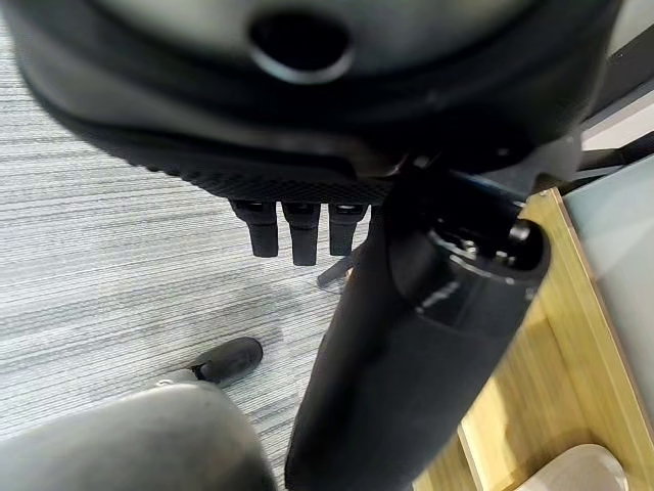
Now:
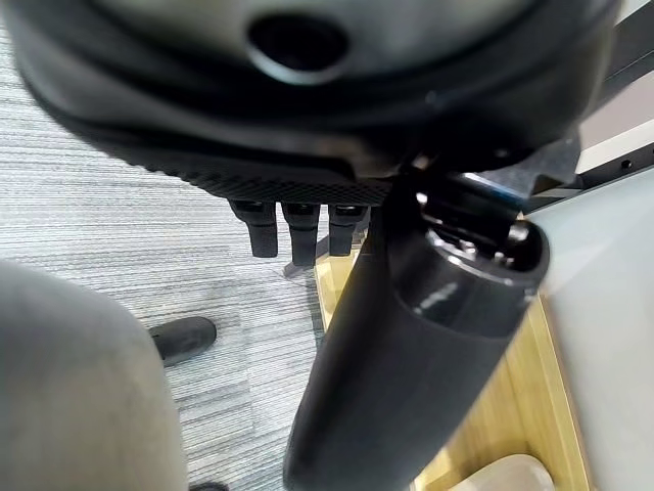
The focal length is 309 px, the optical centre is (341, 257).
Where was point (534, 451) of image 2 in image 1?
[599, 439]
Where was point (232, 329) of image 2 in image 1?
[276, 345]
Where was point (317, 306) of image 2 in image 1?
hidden
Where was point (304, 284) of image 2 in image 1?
[337, 292]
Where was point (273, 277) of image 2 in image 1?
[308, 289]
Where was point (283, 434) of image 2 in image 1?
hidden
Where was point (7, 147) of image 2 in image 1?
[47, 201]
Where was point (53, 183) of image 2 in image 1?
[95, 228]
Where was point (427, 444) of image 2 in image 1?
on the gripper
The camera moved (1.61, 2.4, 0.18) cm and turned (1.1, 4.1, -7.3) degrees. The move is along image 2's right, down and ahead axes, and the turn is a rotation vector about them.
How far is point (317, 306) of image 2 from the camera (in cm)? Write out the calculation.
Match in image 1: hidden, so can't triangulate
Estimated depth ≈ 62.6 cm
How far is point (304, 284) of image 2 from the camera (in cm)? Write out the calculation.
Match in image 1: (337, 292)
Lens distortion: small
Without the rotation = (337, 292) rotated by (-1.1, -4.1, 7.3) degrees = (310, 296)
Shift in y = 296 − 284 = 12 px
Pixels from centre = 296 − 257 = 39 px
Depth = (focal length × move down − pixels from centre × move ahead) ÷ shift = (309 × 2.4 − 39 × 0.18) ÷ 12 = (741.6 − 7.02) ÷ 12 = 734.58 ÷ 12 = 61.2 cm
